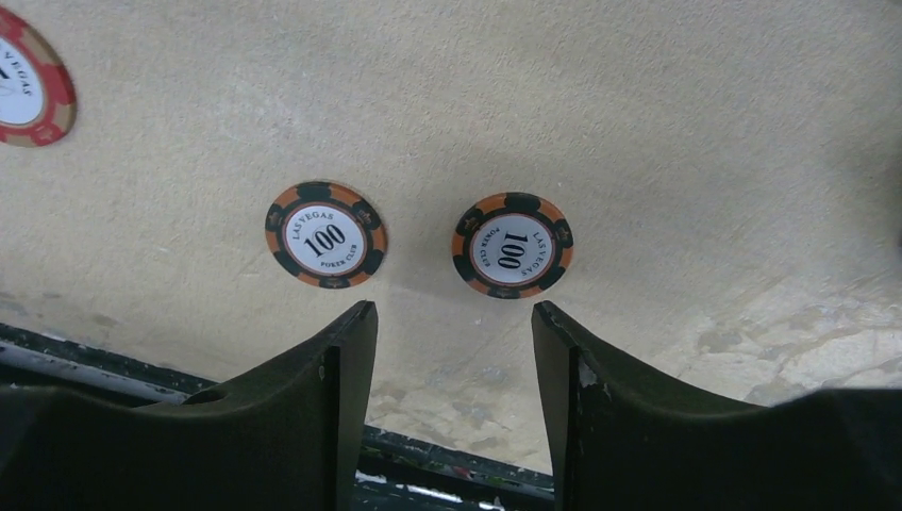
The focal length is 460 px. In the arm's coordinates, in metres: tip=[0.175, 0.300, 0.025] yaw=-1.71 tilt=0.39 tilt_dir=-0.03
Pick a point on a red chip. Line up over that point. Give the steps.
Red chip: pixel (28, 79)
Going straight down, the gripper lands at: (457, 283)
Gap right in the image ≈ -0.121 m
Gap up in the image ≈ 0.068 m
Image right, in the arm's axes = (cos(yaw), sin(yaw)) = (cos(-1.71), sin(-1.71)) = (-0.139, -0.990)
Image up, in the arm's axes = (-sin(yaw), cos(yaw)) = (0.990, -0.139)
Move = gap right × image right + gap up × image up = -0.121 × (-0.139, -0.990) + 0.068 × (0.990, -0.139) = (0.084, 0.110) m
New position = tip + move = (0.175, 0.300) + (0.084, 0.110) = (0.259, 0.410) m
Distance to move = √(0.084² + 0.110²) = 0.138 m
Lined up before the move (within 0.02 m)? 0.138 ≥ 0.02, so no
